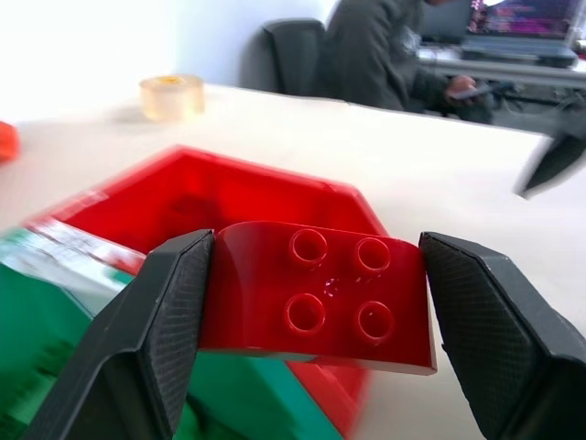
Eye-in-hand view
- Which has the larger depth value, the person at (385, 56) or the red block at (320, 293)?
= person
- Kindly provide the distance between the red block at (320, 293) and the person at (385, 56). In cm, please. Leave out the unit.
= 94.4
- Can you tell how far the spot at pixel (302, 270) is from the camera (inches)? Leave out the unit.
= 3.4
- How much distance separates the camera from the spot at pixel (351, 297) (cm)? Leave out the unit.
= 8.6
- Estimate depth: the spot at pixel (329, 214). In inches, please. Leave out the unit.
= 9.9
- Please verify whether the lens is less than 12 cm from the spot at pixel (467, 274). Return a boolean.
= True
